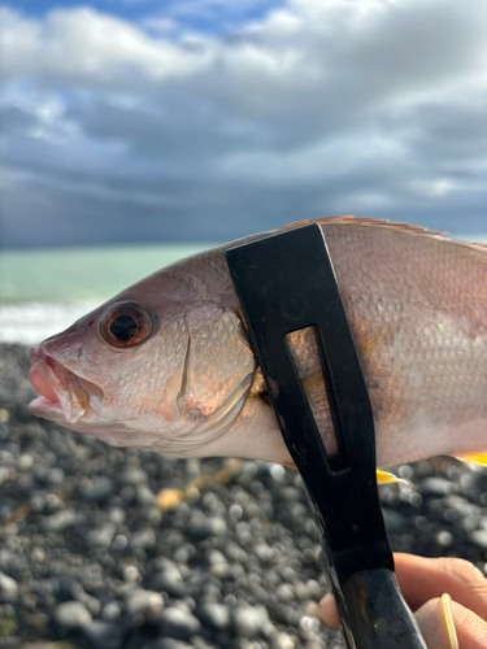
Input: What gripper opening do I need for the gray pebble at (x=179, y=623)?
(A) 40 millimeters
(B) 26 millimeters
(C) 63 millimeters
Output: A
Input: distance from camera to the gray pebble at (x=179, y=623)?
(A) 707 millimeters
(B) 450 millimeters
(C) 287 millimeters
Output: A
